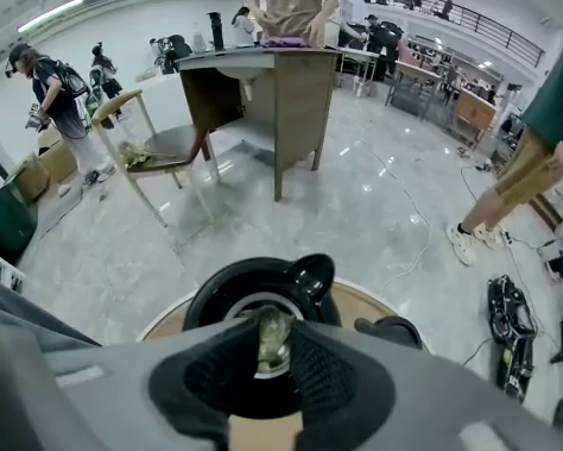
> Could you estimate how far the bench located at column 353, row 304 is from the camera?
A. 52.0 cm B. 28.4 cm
B. 28.4 cm
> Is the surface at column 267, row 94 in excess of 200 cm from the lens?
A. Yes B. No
B. No
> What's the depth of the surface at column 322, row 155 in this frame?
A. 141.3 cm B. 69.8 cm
A. 141.3 cm
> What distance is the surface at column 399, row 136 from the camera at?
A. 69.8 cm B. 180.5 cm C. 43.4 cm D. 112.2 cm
B. 180.5 cm
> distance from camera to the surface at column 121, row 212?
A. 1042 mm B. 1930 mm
A. 1042 mm
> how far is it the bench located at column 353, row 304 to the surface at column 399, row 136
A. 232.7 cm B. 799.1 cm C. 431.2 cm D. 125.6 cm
A. 232.7 cm
